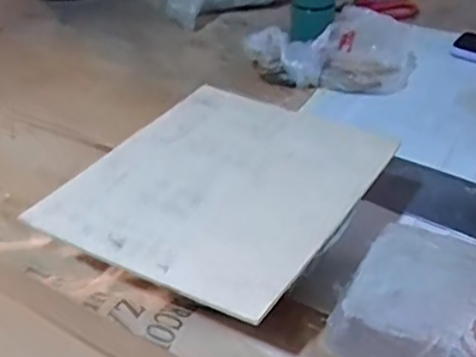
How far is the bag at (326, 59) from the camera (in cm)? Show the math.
Endpoints: (243, 47), (415, 58)
True size ≈ 24.1 cm
Apparent size = √((415 − 243)² + (58 − 47)²) = 172 px
Focal length ≈ 650 px
Distance = focal length × true size / apparent size = 650 × 24.1 / 172 = 91.1 cm
